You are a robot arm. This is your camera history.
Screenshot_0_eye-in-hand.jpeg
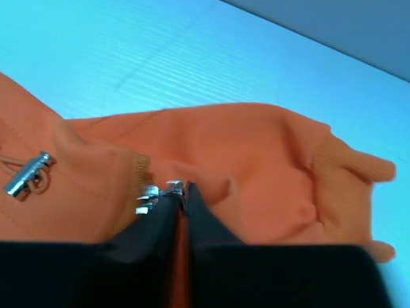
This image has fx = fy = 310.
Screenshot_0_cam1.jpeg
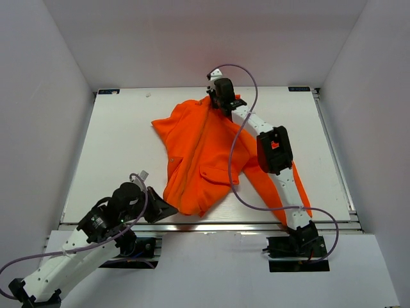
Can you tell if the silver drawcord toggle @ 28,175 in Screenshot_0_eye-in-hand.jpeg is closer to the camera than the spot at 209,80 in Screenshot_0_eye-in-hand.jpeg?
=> Yes
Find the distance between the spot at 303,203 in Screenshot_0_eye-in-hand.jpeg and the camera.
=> About 8.1 in
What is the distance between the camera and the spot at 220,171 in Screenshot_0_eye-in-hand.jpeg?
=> About 8.0 in
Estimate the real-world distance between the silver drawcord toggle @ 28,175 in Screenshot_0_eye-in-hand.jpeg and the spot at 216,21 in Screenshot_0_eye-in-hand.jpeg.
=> About 6.7 in
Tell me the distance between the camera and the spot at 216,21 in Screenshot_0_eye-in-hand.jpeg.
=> About 9.4 in
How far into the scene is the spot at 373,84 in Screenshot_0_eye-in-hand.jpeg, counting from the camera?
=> About 9.9 in
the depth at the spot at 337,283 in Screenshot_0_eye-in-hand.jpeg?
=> About 1.2 in
